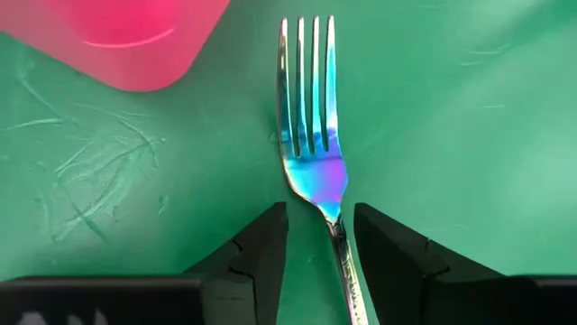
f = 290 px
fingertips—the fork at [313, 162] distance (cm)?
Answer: Close to 2.4 centimeters.
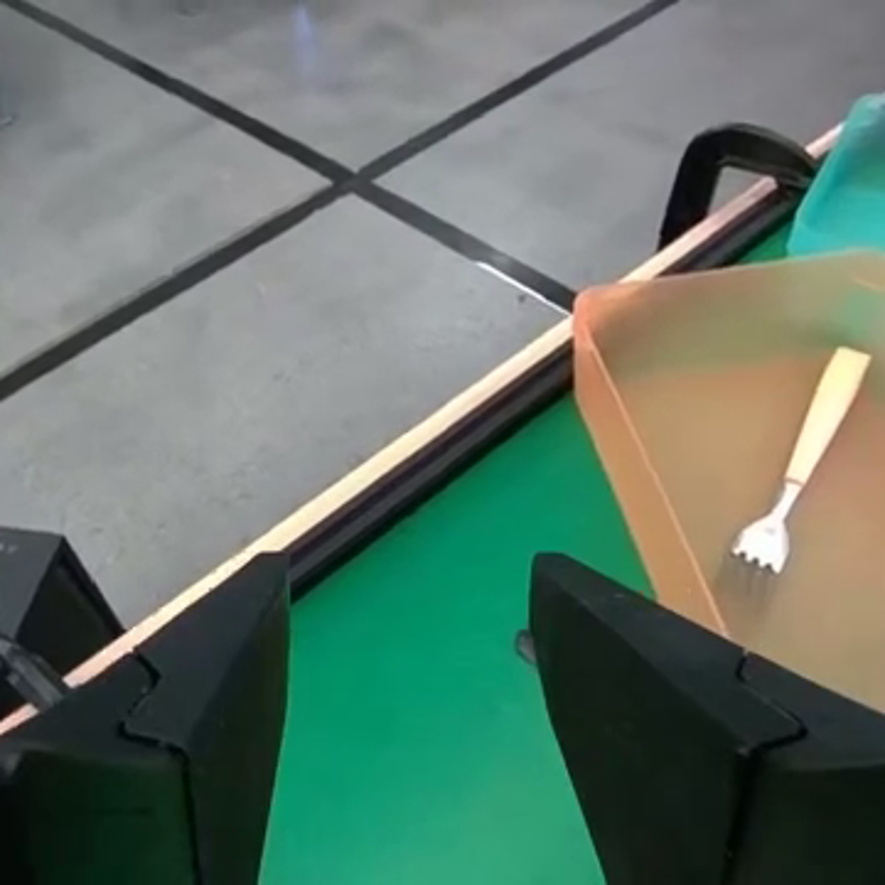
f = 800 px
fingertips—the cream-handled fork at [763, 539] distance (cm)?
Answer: Close to 36.2 centimeters.
